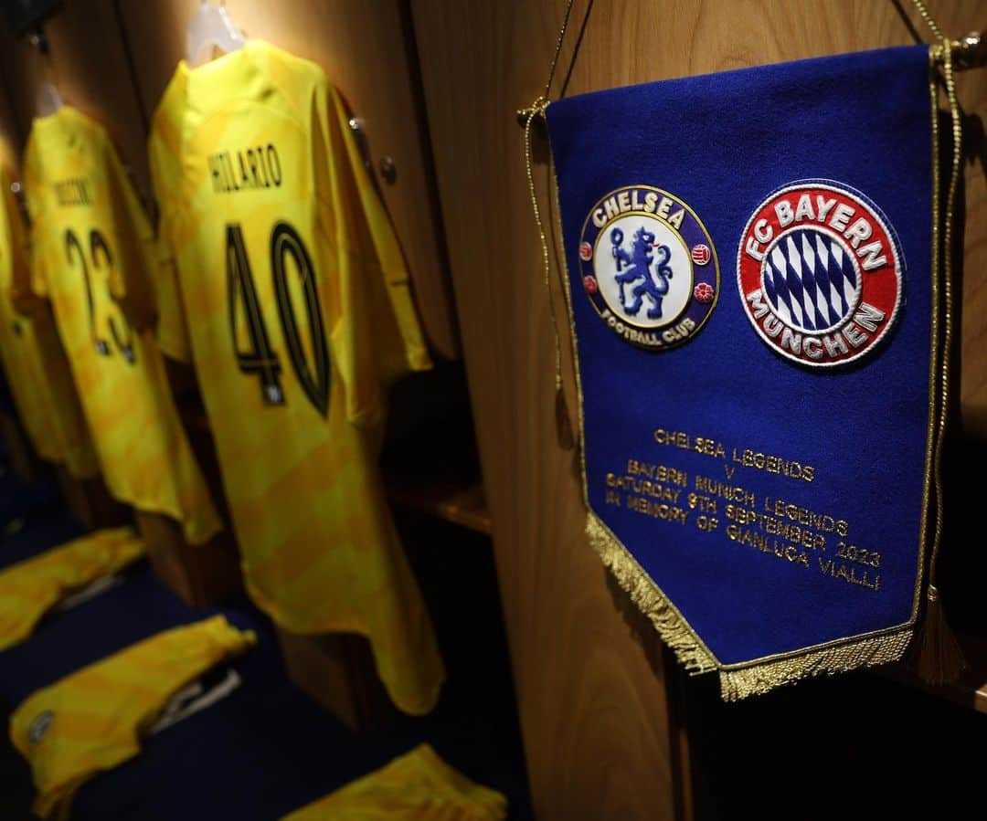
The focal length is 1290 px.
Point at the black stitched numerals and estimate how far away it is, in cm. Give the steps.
Position in the image: (285, 313)
Opposite edges: (238, 224), (323, 415)
Size in the image = sqrt((323 - 238)**2 + (415 - 224)**2) = 209 px
Real size ~ 22.5 cm
Depth = focal length * real size / size in the image = 1290 * 22.5 / 209 = 138.9 cm
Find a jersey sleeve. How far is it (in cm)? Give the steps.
Position in the image: (361, 271)
Opposite edges: (325, 82), (379, 416)
Size in the image = sqrt((379 - 325)**2 + (416 - 82)**2) = 338 px
Real size ~ 33.5 cm
Depth = focal length * real size / size in the image = 1290 * 33.5 / 338 = 127.9 cm
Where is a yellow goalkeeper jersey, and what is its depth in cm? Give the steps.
Position in the image: (292, 342)
Opposite edges: (228, 57), (401, 708)
Size in the image = sqrt((401 - 228)**2 + (708 - 57)**2) = 674 px
Real size ~ 73.0 cm
Depth = focal length * real size / size in the image = 1290 * 73.0 / 674 = 139.7 cm
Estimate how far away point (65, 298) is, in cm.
192.1
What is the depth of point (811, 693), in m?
1.316
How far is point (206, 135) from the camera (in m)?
1.355
